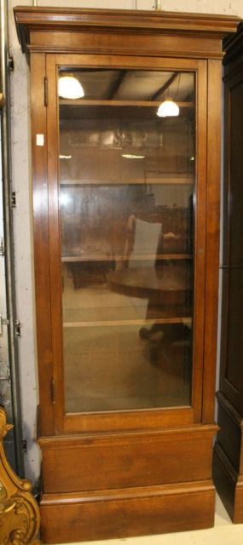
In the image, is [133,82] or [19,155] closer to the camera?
[133,82]

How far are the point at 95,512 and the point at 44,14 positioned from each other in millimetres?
1679

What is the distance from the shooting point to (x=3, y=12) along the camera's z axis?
1.53 metres

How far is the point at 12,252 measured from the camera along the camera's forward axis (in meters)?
1.62

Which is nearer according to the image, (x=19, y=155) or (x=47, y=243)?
(x=47, y=243)

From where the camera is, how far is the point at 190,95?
1372 mm

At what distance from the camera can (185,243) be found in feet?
4.80

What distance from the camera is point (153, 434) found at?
4.80 ft

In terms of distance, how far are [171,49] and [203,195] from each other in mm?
478

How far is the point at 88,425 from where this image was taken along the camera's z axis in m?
1.44

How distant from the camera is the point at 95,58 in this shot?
4.25 feet

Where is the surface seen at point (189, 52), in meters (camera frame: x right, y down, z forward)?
(0.22, -0.72, 1.32)

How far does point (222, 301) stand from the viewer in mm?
1783

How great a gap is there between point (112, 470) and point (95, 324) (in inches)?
21.0

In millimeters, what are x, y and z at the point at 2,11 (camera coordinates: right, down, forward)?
(-448, -988, 1531)

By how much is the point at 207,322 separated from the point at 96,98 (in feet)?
2.84

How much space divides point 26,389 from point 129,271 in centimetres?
72

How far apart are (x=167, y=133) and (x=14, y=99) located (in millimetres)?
641

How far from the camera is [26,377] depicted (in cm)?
174

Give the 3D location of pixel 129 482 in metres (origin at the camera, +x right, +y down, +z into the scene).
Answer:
(0.03, 0.78, 1.50)
